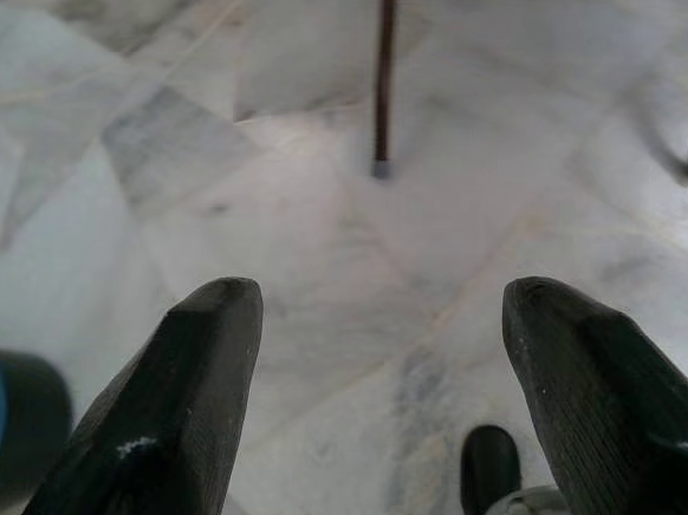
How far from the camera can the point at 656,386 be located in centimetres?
6.0

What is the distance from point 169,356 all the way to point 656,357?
67 millimetres

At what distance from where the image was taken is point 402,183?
702 millimetres

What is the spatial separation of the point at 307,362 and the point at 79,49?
2.301 feet

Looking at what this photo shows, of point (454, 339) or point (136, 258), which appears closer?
point (454, 339)

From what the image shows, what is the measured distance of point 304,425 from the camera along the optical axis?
0.638 m

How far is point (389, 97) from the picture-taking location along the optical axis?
2.337ft

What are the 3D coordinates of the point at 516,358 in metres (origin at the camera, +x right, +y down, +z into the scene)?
(0.036, 0.021, 0.097)

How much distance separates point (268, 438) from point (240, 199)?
368mm

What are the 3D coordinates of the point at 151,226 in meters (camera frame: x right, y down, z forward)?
(-0.319, -0.052, 0.785)

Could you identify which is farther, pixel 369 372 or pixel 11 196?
pixel 11 196

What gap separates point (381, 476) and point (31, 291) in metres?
0.663

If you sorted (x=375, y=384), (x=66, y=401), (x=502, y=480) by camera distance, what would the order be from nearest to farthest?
(x=502, y=480), (x=375, y=384), (x=66, y=401)

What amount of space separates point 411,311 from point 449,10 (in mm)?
539

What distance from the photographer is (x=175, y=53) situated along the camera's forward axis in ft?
2.697

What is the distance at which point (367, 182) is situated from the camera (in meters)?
0.715

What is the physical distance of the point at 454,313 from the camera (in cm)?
62.6

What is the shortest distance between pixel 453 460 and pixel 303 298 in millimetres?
292

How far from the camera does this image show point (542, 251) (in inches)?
24.60

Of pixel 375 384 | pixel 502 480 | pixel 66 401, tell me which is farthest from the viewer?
pixel 66 401

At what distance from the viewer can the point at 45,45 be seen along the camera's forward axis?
86.7 cm

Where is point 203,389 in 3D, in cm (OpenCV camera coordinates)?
(-1.8, 1.7, 6.2)
